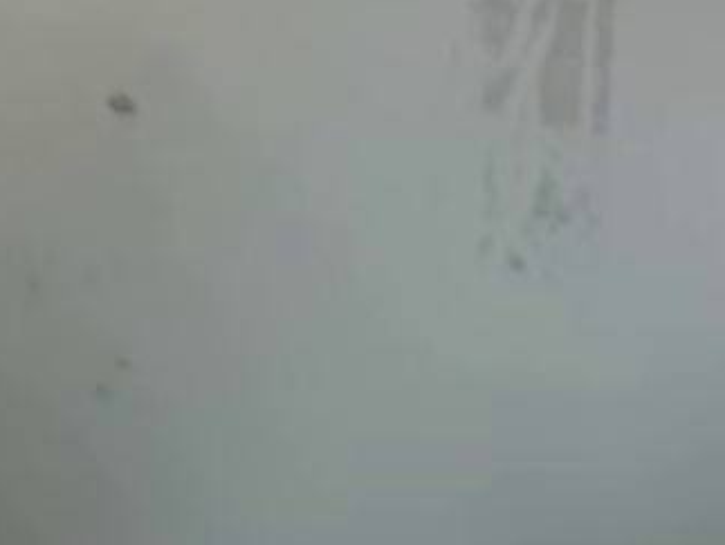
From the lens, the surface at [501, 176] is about 44.2 centimetres away.
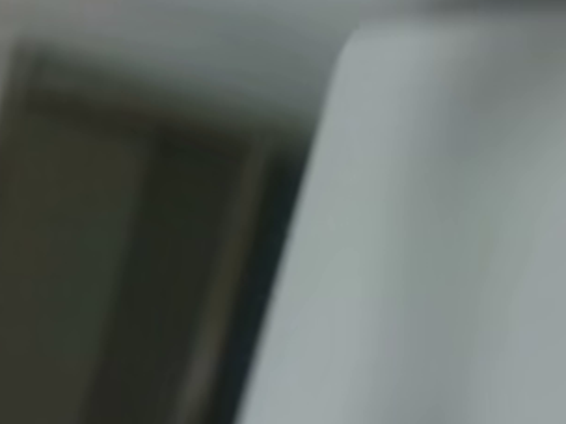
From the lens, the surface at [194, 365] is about 186.4 centimetres away.
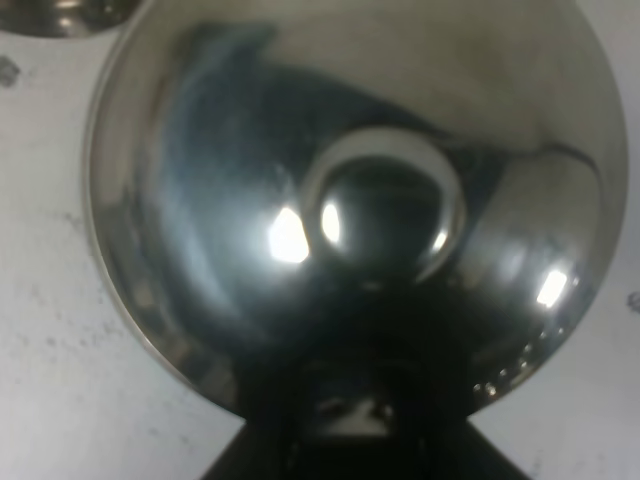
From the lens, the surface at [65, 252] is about 20.5 centimetres away.
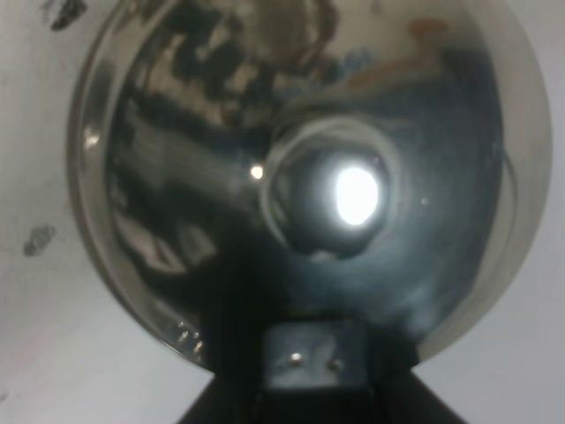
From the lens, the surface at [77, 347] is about 22.6 centimetres away.
